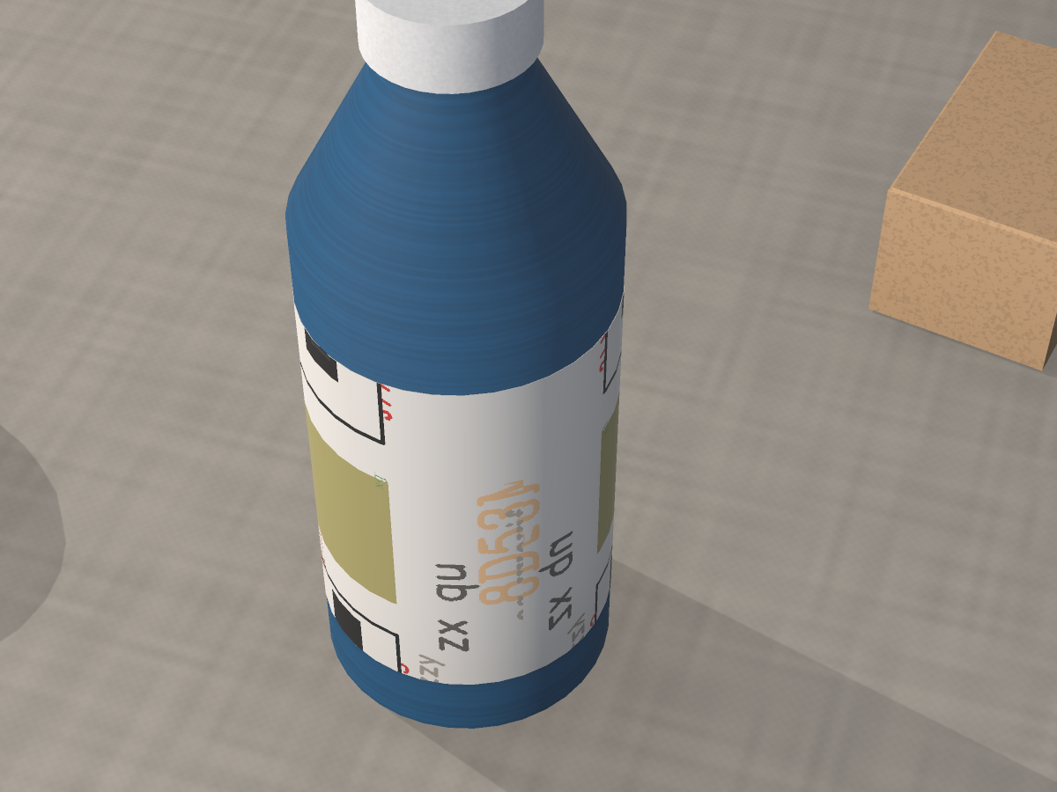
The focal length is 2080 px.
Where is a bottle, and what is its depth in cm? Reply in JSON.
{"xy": [461, 365], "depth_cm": 34.8}
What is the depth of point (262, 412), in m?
0.484
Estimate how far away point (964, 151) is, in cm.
49.0
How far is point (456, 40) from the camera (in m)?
0.318
